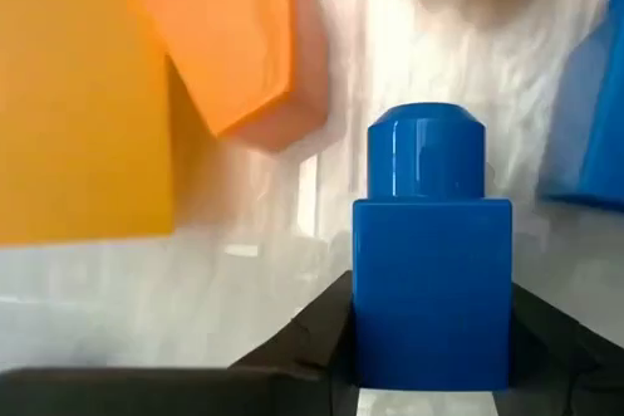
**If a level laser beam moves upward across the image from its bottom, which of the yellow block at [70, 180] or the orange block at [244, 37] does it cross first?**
The yellow block

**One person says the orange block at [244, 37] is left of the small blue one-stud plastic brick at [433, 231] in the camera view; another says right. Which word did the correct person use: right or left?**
Left

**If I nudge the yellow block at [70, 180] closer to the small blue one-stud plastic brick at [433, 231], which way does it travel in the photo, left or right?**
Right

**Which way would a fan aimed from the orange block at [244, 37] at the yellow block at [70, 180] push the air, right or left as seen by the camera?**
Left

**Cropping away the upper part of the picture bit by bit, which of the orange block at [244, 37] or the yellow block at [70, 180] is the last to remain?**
The yellow block

